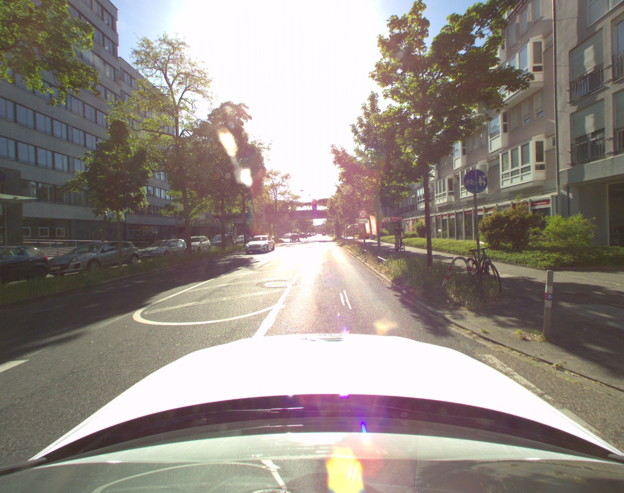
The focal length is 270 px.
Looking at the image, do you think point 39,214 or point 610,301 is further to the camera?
point 39,214

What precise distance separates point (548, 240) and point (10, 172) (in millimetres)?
38483

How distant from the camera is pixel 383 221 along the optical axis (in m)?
43.6

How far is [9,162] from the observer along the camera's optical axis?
26213 millimetres

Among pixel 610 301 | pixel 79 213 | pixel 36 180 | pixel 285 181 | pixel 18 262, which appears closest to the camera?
pixel 610 301

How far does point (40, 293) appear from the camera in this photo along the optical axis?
8016 millimetres

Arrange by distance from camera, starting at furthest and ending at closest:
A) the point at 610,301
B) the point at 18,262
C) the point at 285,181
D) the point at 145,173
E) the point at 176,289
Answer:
the point at 285,181
the point at 145,173
the point at 18,262
the point at 176,289
the point at 610,301

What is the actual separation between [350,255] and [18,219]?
96.8ft

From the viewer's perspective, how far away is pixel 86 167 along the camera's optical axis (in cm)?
1103

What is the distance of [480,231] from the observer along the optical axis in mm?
12105

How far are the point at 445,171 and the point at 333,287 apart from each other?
2527 cm

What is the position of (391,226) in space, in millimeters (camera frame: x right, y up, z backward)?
(13551, 3458, -44502)

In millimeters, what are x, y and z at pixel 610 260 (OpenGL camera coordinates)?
(9544, -435, -8251)

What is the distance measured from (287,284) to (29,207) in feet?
115

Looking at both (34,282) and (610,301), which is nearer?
(610,301)

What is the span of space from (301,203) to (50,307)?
144 ft

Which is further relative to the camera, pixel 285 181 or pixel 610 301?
pixel 285 181

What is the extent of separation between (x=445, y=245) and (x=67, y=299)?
1698cm

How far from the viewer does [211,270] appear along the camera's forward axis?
12.4m

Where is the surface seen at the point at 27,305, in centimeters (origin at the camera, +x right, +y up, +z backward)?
(-752, -154, -731)

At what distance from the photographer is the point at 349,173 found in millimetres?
13299

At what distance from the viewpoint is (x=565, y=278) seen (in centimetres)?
705

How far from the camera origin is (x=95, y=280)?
387 inches
